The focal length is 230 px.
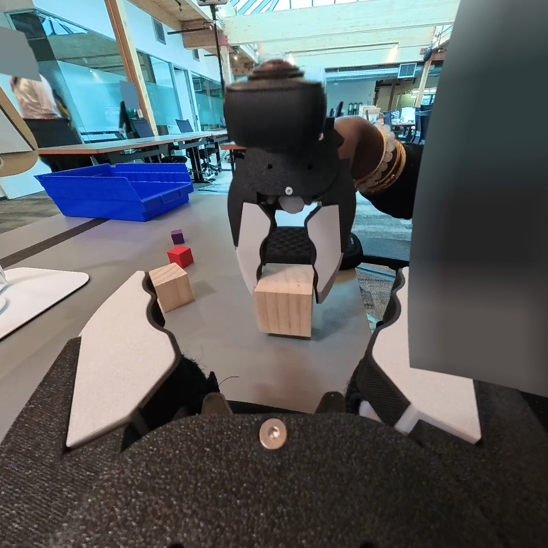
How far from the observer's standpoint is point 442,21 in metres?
4.620

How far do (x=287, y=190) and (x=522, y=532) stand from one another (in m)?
0.181

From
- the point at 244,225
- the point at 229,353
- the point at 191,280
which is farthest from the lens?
the point at 191,280

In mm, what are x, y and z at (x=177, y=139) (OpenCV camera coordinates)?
(-1208, -1681, 2884)

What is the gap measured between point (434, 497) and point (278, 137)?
4.61 inches

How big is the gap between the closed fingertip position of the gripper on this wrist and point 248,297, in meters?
0.155

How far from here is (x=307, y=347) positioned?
0.731 feet

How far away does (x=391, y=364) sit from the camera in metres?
0.068

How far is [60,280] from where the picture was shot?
1.101 feet

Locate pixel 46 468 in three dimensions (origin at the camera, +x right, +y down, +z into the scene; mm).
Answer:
(-48, 41, 49)

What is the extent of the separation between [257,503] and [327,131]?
7.51 inches

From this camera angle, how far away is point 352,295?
0.936 feet

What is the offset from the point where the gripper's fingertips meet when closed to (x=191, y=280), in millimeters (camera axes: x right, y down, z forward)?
(-119, 18, 185)

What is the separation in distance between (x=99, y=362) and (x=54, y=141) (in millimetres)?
3400

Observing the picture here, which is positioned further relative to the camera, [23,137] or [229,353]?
[23,137]

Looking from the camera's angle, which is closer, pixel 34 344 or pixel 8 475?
pixel 8 475

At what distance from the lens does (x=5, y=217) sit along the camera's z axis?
288.6 cm

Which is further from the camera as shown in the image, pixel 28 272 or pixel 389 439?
pixel 28 272

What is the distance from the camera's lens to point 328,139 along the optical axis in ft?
0.537

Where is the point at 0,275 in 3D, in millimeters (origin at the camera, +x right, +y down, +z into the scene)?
(-378, 3, 317)

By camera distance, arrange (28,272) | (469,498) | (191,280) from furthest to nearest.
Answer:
(28,272), (191,280), (469,498)

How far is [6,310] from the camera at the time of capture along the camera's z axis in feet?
0.920

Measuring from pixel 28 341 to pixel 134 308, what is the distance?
26.0 cm

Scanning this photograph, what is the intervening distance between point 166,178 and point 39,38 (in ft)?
18.496

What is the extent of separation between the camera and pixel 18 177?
12.133ft

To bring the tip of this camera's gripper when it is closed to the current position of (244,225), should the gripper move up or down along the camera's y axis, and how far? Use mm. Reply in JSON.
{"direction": "up", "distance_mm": 34}

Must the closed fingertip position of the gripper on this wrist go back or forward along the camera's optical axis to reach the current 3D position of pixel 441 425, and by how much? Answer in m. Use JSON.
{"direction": "back", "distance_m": 0.090}
